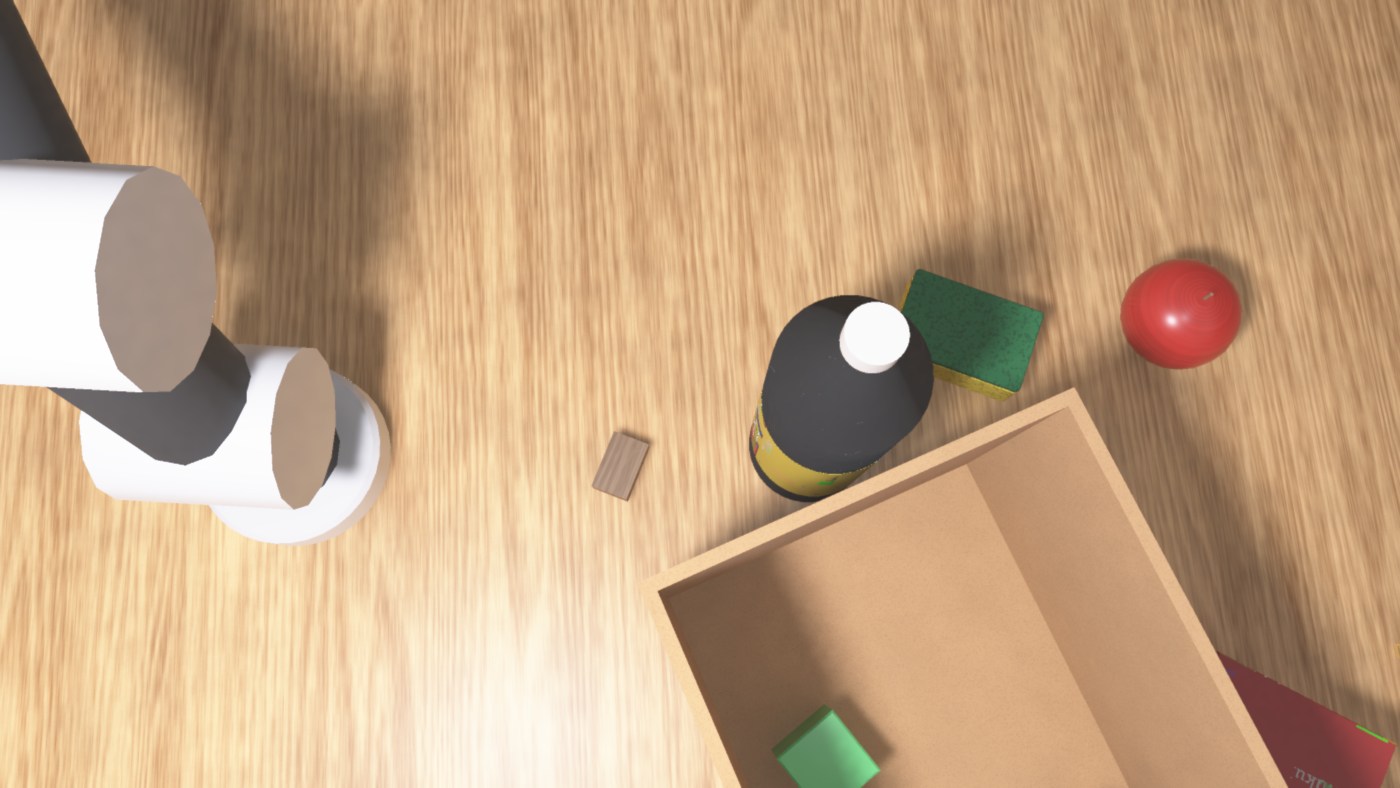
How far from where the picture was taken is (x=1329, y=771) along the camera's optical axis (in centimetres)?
65.5

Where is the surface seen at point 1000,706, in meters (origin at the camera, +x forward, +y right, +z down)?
(0.733, 0.215, 0.224)

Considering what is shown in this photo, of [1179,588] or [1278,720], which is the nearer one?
[1179,588]

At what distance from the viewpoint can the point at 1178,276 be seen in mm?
731

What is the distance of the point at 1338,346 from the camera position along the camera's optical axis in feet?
2.601

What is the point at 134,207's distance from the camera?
0.435 m

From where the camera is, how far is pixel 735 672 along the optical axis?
29.02 inches

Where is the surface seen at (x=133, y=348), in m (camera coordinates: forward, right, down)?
(0.440, -0.243, -0.020)

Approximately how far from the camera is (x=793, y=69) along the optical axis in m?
0.842

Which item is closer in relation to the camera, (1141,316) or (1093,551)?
(1093,551)

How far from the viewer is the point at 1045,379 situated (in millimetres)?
787

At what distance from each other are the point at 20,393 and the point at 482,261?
36.4 cm

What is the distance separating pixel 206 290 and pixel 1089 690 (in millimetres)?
614

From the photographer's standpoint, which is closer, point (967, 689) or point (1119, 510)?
point (1119, 510)

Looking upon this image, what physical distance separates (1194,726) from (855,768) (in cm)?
21.2

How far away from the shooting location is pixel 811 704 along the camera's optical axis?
0.733 metres

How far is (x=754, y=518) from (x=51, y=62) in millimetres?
685
